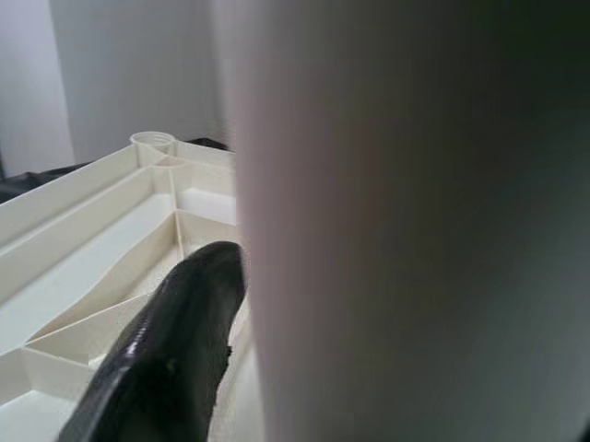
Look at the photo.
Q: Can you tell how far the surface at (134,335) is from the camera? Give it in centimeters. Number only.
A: 6.2
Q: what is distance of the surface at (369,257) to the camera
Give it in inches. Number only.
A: 2.4
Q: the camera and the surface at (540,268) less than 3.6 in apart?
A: Yes
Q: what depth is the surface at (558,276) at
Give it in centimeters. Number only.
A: 6.1
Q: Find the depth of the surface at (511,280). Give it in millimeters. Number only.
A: 62
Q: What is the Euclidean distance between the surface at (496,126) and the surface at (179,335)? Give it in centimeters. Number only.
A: 5.9
